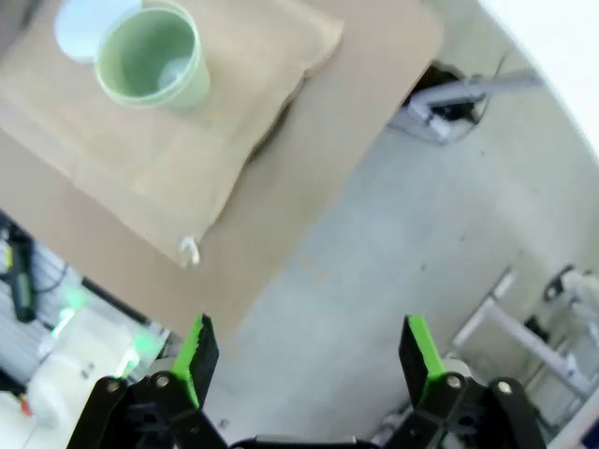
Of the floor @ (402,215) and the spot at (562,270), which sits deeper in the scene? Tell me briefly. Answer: That would be the spot at (562,270).
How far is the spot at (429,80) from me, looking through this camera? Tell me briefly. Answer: Approximately 38.7 inches.
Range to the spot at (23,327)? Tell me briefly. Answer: Around 21.7 inches.
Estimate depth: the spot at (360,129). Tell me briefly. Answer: The spot at (360,129) sits about 16.2 inches away.
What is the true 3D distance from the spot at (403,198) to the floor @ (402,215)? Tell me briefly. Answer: Looks like 2.8 inches.
